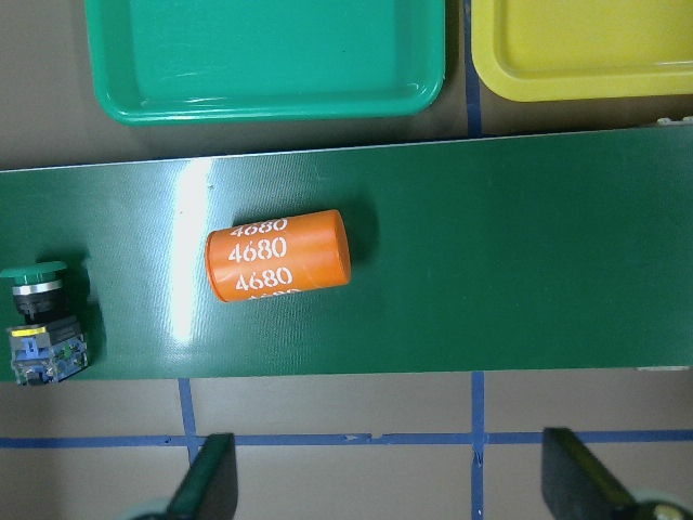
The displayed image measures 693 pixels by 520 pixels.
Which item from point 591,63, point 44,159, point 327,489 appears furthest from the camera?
point 327,489

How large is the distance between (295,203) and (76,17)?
23.5 centimetres

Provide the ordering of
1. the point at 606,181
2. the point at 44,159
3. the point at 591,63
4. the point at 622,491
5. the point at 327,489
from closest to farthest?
the point at 622,491 < the point at 606,181 < the point at 591,63 < the point at 44,159 < the point at 327,489

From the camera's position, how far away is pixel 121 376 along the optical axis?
1.166 ft

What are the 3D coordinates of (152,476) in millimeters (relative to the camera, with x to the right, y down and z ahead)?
(-181, 198, 450)

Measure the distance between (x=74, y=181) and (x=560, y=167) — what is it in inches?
12.36

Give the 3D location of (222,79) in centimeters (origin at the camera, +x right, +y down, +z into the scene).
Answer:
(-9.8, -13.3, 37.7)

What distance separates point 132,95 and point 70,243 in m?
0.121

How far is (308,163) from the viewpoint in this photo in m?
0.318

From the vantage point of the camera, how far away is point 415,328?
1.083ft

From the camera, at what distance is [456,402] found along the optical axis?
0.411 m

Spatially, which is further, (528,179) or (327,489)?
(327,489)

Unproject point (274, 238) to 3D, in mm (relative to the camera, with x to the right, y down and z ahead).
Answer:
(-46, -10, 294)

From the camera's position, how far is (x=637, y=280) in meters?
0.312

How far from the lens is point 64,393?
0.442 meters

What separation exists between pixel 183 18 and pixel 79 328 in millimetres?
237

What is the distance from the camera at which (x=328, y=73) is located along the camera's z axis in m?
0.369

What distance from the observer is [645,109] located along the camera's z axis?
1.168ft

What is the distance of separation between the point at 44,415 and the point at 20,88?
28.2cm

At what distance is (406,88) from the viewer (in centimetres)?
36.0

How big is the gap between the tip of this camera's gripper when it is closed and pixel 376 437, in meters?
0.279

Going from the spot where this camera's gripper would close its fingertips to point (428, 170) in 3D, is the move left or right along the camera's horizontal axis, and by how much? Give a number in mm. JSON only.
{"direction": "right", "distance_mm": 36}

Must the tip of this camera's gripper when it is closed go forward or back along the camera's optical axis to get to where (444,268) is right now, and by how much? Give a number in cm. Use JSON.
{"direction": "forward", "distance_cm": 16.2}

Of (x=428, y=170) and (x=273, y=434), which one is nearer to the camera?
(x=428, y=170)

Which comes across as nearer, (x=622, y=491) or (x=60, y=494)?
(x=622, y=491)

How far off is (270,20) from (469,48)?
0.480 ft

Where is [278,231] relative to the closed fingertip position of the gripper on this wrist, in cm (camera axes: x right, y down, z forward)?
(-5.5, -7.5, 13.6)
